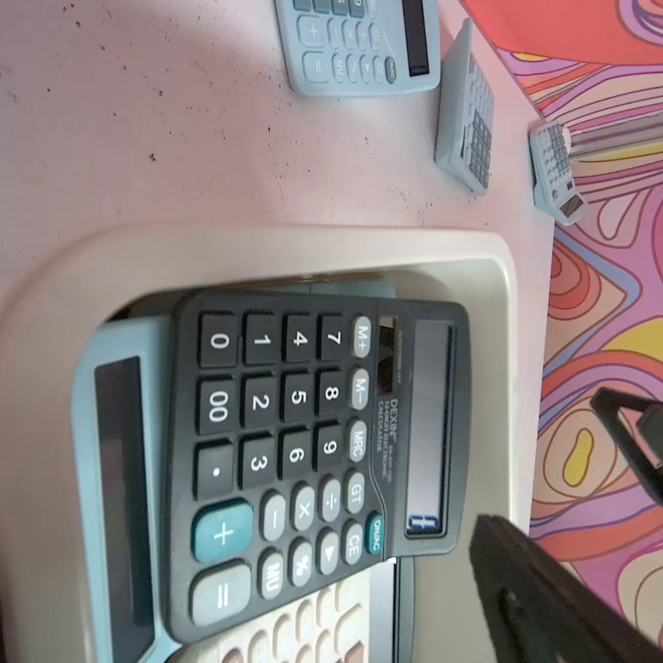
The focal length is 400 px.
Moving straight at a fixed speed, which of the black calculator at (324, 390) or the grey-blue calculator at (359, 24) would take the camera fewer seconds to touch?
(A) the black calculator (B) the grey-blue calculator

A

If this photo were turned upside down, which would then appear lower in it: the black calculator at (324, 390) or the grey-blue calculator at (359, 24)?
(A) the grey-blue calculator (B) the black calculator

A

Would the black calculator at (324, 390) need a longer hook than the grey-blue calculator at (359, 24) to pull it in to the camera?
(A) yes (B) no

B

